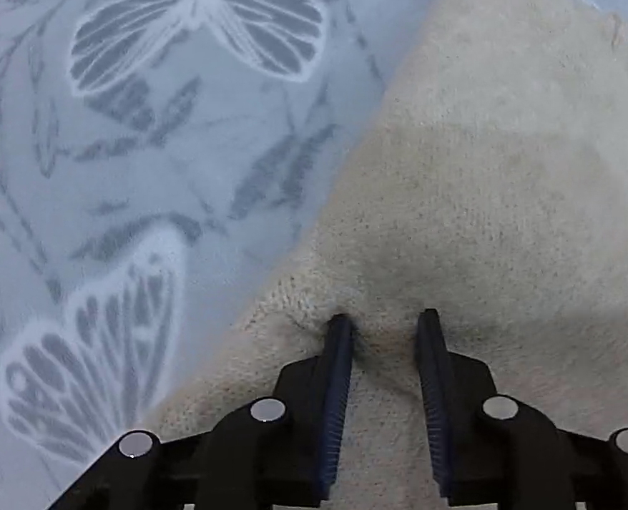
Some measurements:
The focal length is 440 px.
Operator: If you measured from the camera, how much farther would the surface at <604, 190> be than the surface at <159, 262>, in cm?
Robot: 2.4 cm
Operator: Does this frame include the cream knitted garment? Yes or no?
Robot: yes
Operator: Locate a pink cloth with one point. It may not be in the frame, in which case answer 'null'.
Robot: null
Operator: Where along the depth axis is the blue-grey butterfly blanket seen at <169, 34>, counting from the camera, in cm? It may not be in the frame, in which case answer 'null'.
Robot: 15.3 cm
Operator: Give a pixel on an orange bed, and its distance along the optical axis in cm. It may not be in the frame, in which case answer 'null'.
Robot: null
